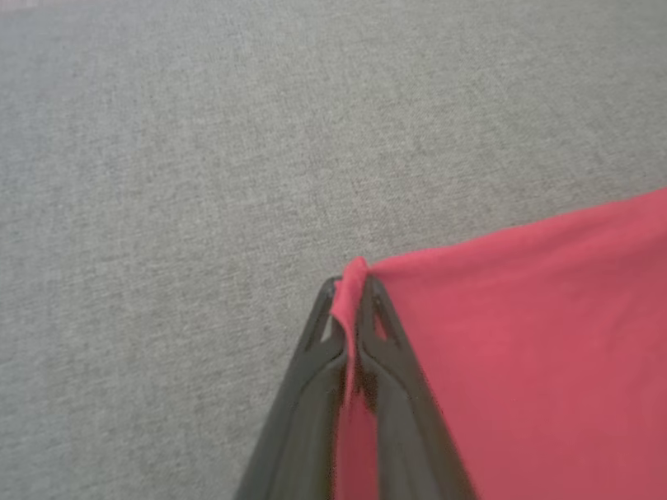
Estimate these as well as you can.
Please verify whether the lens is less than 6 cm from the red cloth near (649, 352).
nope
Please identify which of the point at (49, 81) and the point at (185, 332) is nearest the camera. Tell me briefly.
Going with the point at (185, 332).
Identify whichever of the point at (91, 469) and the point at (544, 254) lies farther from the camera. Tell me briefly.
The point at (544, 254), I'd say.
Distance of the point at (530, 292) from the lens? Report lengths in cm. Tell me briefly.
The camera is 12.4 cm from the point at (530, 292).
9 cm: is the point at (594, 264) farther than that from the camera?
yep
